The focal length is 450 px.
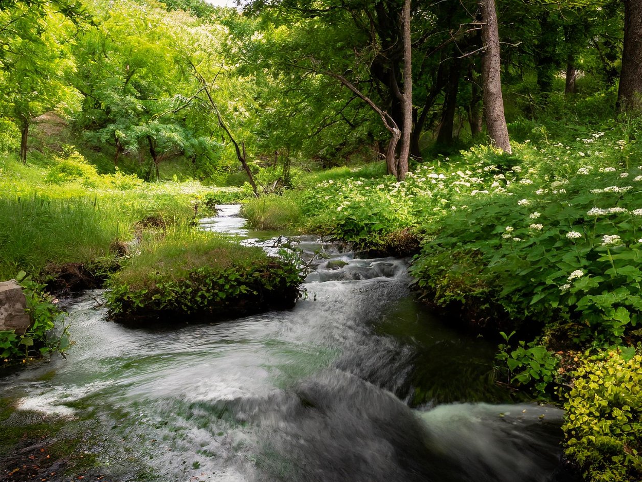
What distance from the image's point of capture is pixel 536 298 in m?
4.08

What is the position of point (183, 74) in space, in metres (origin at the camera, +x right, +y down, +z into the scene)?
(-8.98, -10.78, 28.64)

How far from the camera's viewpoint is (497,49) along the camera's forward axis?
1170 cm

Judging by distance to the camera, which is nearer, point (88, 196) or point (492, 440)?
point (492, 440)

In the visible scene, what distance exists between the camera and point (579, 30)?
16152 mm

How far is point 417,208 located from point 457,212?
2.16 m

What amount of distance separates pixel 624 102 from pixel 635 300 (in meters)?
8.07

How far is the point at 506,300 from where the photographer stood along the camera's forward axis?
15.5ft

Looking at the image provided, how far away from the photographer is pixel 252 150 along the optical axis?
25169 millimetres

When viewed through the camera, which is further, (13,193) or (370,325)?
(13,193)

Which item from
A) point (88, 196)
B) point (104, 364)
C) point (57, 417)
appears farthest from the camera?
point (88, 196)

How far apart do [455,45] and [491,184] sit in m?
7.52

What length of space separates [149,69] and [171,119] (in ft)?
12.0

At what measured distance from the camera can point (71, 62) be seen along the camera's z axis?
18248 millimetres

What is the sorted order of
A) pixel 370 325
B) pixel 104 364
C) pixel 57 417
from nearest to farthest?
pixel 57 417
pixel 104 364
pixel 370 325

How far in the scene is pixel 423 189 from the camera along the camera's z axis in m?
10.2

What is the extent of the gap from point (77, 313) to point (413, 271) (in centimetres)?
445

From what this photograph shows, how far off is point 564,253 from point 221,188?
25.8m

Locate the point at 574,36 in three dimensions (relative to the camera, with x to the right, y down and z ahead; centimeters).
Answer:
(830, -677, 1617)

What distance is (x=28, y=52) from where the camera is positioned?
9.43 meters

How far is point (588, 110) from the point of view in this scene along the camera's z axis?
1445 centimetres

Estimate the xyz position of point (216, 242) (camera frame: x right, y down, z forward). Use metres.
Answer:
(-1.63, 0.02, 6.89)
